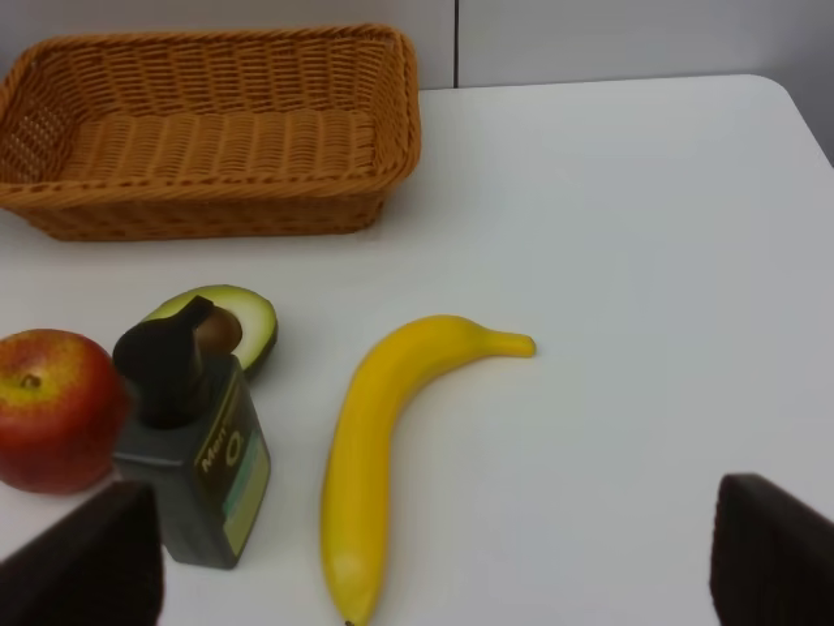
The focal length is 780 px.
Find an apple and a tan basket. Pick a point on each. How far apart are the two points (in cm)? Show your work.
Apple: pixel (65, 403), depth: about 38.7 cm
Tan basket: pixel (177, 136), depth: about 62.4 cm
Offset across the image: about 18.6 cm
Depth offset = 62.4 - 38.7 = 23.7 cm
Distance = sqrt(offset across the image^2 + depth offset^2) = sqrt(18.6^2 + 23.7^2) = 30.1 cm
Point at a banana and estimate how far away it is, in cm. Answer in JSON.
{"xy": [430, 346], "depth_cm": 45.0}
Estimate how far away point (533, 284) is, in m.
0.52
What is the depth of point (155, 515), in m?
0.12
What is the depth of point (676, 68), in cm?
66.1
